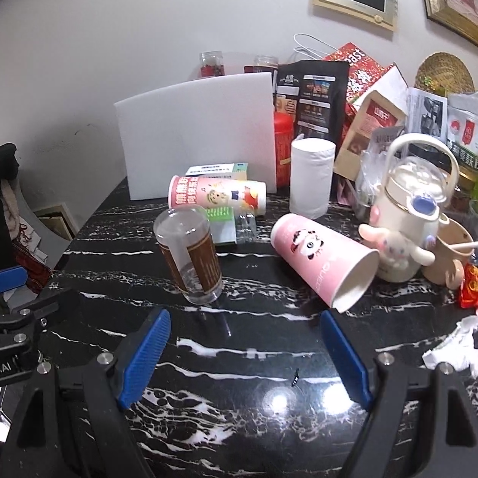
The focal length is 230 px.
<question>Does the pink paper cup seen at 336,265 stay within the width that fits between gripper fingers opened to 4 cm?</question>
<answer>No.</answer>
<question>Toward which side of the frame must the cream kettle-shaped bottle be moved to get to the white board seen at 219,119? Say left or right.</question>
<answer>Left.</answer>
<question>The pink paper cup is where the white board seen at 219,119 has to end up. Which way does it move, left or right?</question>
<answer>Right.</answer>
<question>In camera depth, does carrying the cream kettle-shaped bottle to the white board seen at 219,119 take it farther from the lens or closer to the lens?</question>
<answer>Farther.</answer>
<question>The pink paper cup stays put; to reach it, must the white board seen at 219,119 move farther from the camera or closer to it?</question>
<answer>Closer.</answer>
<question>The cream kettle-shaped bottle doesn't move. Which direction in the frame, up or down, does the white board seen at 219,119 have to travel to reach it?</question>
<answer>Down.</answer>
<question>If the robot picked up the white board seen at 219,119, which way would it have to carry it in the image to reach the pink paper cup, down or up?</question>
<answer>Down.</answer>
